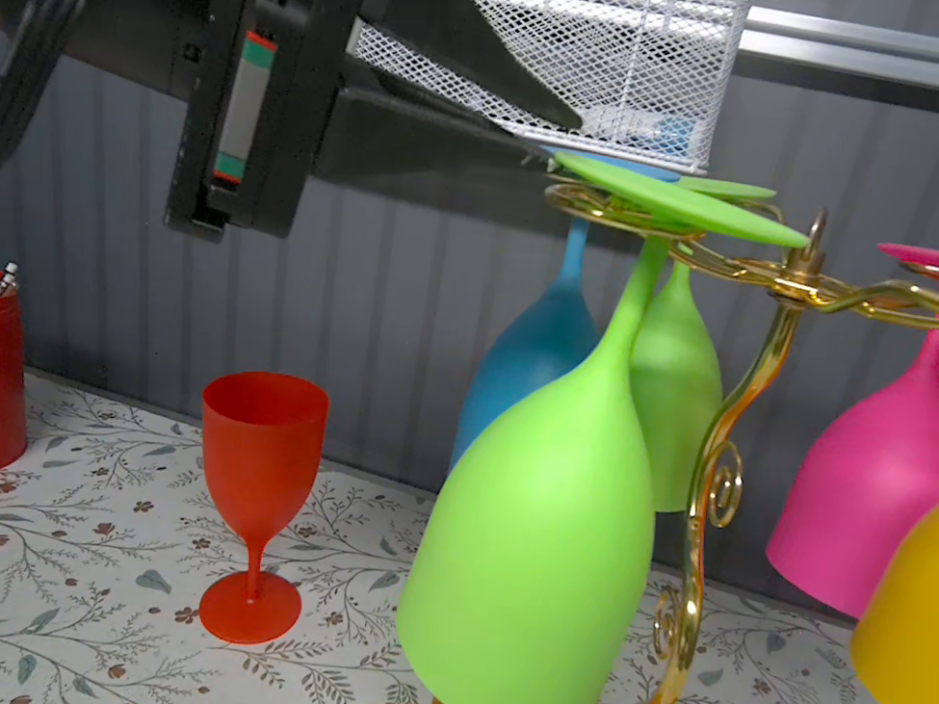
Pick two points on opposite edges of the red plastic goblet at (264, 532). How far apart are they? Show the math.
True span ≈ 18.6 cm
Edges: (263, 642), (266, 372)
Apparent span = sqrt((266 - 263)^2 + (642 - 372)^2) = 270 px
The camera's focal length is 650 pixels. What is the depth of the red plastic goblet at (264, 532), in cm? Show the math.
Depth = focal length * true span / apparent span = 650 * 18.6 / 270 = 44.8 cm
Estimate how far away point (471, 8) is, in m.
0.149
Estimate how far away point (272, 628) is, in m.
0.479
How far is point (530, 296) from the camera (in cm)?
63.5
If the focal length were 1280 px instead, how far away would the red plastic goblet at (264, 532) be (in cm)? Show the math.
Depth = focal length * true span / apparent span = 1280 * 18.6 / 270 = 88.2 cm
